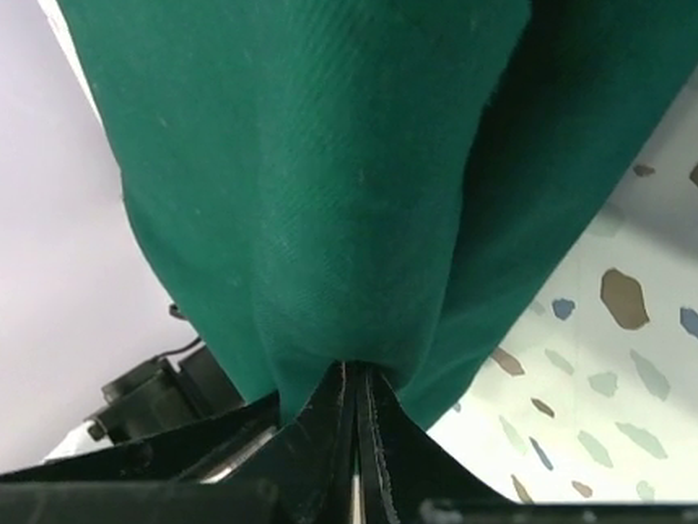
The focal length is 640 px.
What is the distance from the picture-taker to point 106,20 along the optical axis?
0.643 ft

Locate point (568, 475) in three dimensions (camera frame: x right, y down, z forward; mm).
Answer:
(84, 82, 238)

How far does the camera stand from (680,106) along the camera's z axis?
0.124 m

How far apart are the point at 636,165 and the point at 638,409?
80 millimetres

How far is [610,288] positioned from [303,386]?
0.084 m

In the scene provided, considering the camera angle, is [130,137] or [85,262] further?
[85,262]

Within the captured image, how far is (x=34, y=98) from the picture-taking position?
0.650 metres

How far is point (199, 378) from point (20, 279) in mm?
310

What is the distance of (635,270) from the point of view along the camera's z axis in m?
0.157

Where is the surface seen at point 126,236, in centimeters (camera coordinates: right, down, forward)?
(-26.4, -2.9, 76.7)

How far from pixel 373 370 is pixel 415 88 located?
0.067m

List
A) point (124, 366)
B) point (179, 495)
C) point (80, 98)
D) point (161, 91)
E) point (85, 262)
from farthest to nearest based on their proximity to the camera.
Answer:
1. point (124, 366)
2. point (85, 262)
3. point (80, 98)
4. point (161, 91)
5. point (179, 495)

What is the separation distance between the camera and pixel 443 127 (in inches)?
3.79

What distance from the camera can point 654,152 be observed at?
0.135 meters

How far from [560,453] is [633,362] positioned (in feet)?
0.246

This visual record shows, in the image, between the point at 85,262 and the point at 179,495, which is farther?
the point at 85,262

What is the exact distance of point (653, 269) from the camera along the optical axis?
152 millimetres

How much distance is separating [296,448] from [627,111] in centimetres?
8.1

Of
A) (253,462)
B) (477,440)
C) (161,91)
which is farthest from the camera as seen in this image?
(477,440)

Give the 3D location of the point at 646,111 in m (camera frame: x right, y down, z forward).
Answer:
(0.053, -0.027, 0.114)

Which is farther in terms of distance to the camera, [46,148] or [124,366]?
[124,366]

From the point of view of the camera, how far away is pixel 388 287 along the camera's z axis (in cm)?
12.2

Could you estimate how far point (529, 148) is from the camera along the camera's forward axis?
11.9 cm
